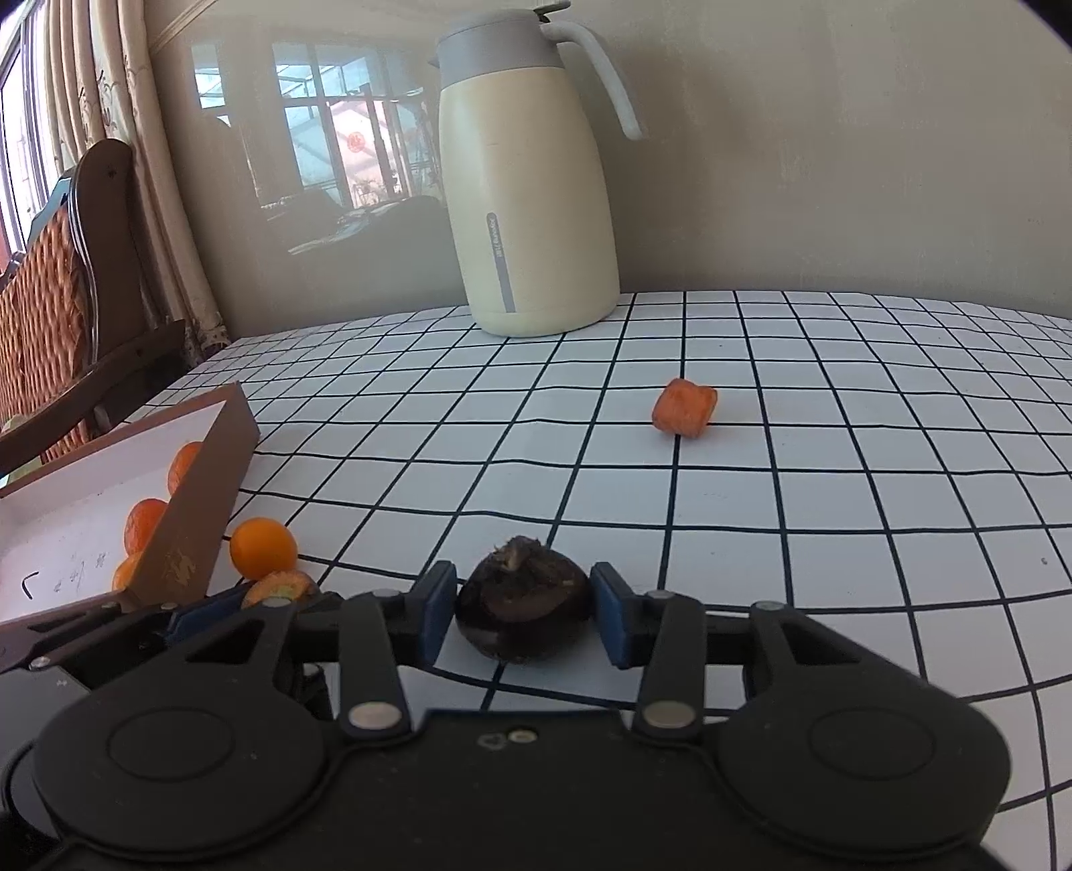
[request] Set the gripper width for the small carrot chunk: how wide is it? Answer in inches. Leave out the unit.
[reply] 1.1
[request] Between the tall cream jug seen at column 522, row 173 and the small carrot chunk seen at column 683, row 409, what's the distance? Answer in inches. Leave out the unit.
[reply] 8.5
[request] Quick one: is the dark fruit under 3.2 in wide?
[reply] yes
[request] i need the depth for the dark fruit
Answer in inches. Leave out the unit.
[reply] 5.0
